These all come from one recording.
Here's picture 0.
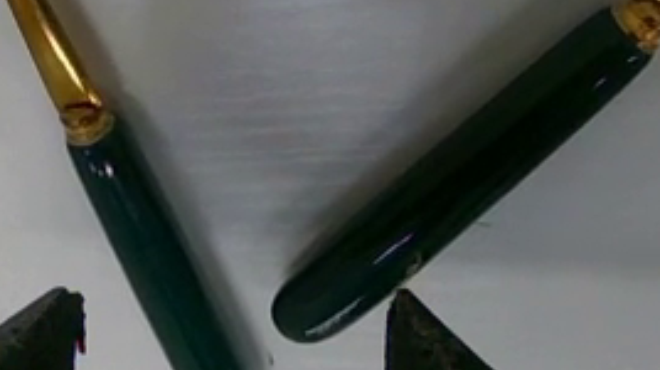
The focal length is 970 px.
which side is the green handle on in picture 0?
Right
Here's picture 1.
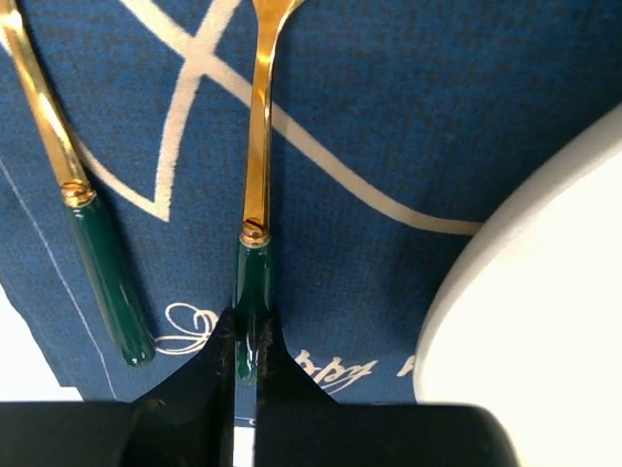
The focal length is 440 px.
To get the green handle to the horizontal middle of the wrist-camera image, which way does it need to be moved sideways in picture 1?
Right
